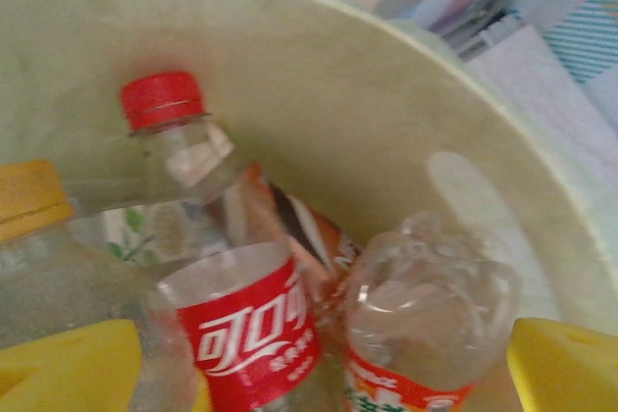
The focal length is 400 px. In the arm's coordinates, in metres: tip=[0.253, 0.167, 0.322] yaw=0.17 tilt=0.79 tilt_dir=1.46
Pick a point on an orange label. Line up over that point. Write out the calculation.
Orange label: pixel (419, 398)
Going straight down, the gripper lands at: (277, 328)
Offset right in the picture ≈ 0.052 m
Offset up in the picture ≈ -0.025 m
Picture right, in the arm's axes = (cos(yaw), sin(yaw)) = (cos(0.17), sin(0.17)) = (0.986, 0.169)
Picture up, in the arm's axes = (-sin(yaw), cos(yaw)) = (-0.169, 0.986)
Move = offset right × picture right + offset up × picture up = 0.052 × (0.986, 0.169) + (-0.025) × (-0.169, 0.986) = (0.055, -0.016) m
Goal = tip + move = (0.253, 0.167) + (0.055, -0.016) = (0.308, 0.151) m
Distance to move = √(0.055² + (-0.016)²) = 0.057 m
Already lined up (within 0.02 m)? 0.057 ≥ 0.02, so no
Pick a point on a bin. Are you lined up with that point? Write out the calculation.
Bin: pixel (407, 106)
Going straight down, the gripper lands at: (277, 328)
Offset right in the picture ≈ 0.044 m
Offset up in the picture ≈ 0.083 m
Picture right, in the arm's axes = (cos(yaw), sin(yaw)) = (cos(0.17), sin(0.17)) = (0.986, 0.169)
Picture up, in the arm's axes = (-sin(yaw), cos(yaw)) = (-0.169, 0.986)
Move = offset right × picture right + offset up × picture up = 0.044 × (0.986, 0.169) + 0.083 × (-0.169, 0.986) = (0.029, 0.089) m
Goal = tip + move = (0.253, 0.167) + (0.029, 0.089) = (0.282, 0.256) m
Distance to move = √(0.029² + 0.089²) = 0.094 m
Lined up (within 0.02 m)? 0.094 ≥ 0.02, so no
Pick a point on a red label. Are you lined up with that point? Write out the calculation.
Red label: pixel (245, 337)
Going straight down, the gripper lands at: (277, 328)
Offset right in the picture ≈ -0.013 m
Offset up in the picture ≈ -0.003 m
Picture right, in the arm's axes = (cos(yaw), sin(yaw)) = (cos(0.17), sin(0.17)) = (0.986, 0.169)
Picture up, in the arm's axes = (-sin(yaw), cos(yaw)) = (-0.169, 0.986)
Move = offset right × picture right + offset up × picture up = -0.013 × (0.986, 0.169) + (-0.003) × (-0.169, 0.986) = (-0.012, -0.005) m
Goal = tip + move = (0.253, 0.167) + (-0.012, -0.005) = (0.241, 0.162) m
Distance to move = √((-0.012)² + (-0.005)²) = 0.013 m
Lined up (within 0.02 m)? 0.013 < 0.02, so yes
